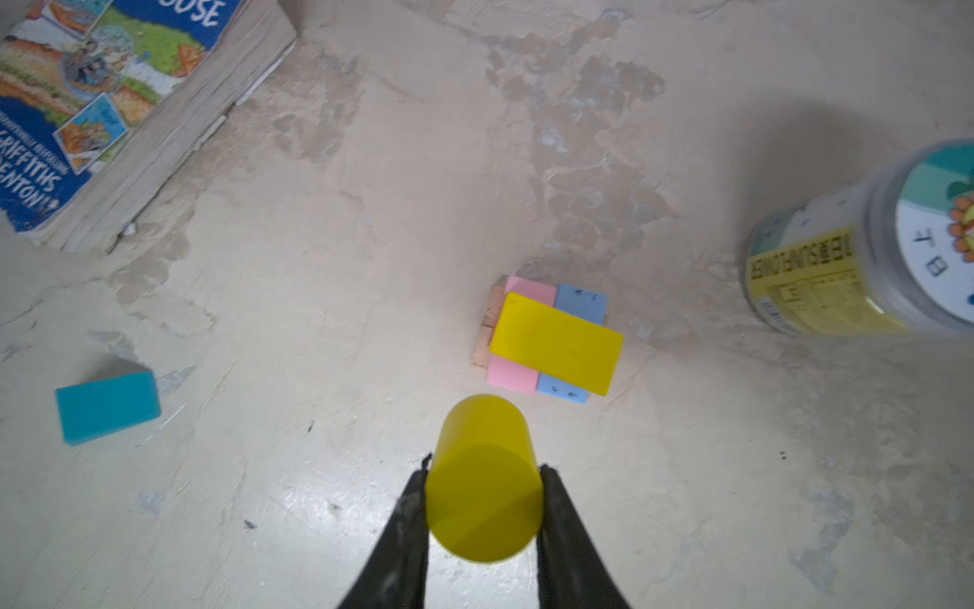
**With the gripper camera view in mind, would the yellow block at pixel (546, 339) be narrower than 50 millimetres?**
yep

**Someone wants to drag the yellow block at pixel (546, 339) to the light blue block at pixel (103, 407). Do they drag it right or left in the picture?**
left

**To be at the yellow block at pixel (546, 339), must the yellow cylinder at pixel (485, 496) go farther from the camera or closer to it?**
farther

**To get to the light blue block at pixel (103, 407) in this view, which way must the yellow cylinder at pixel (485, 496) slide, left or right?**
left

